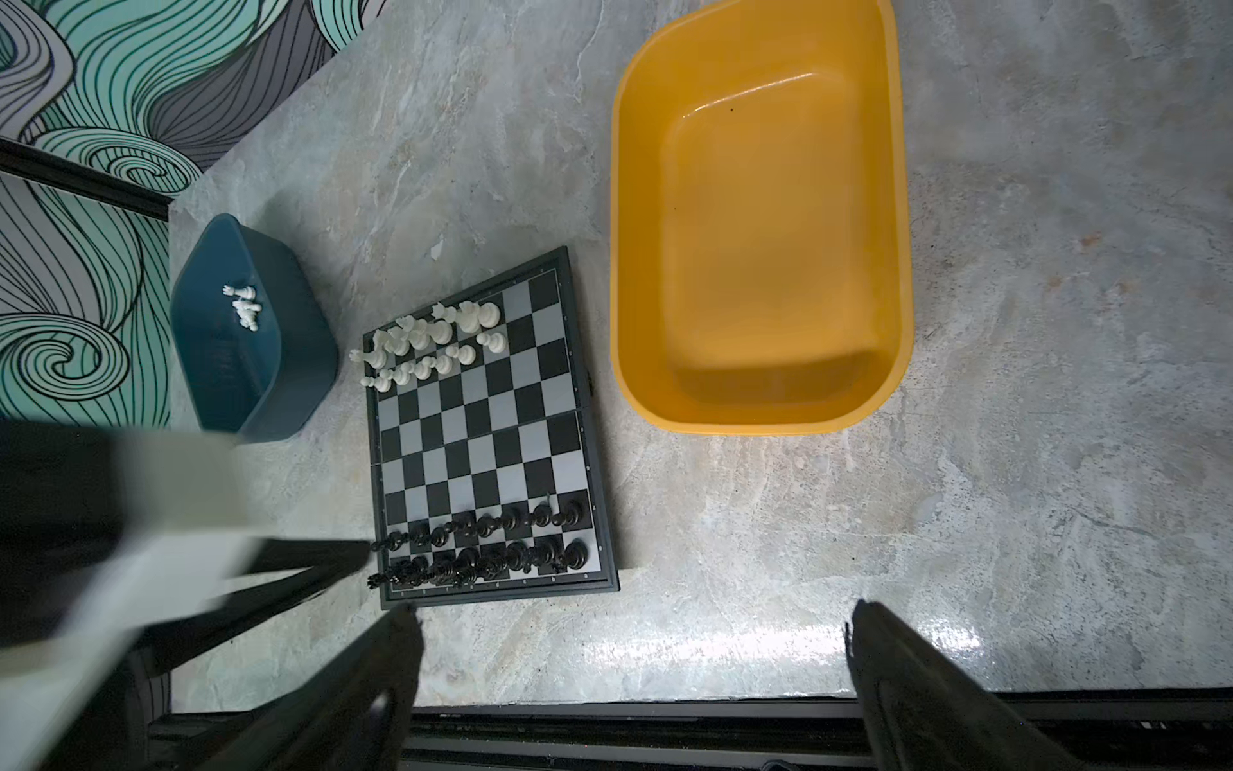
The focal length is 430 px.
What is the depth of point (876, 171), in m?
0.261
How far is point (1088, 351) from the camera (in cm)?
23.0
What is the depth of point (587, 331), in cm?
35.6
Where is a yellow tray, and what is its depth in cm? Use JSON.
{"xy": [759, 232], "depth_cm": 30.4}
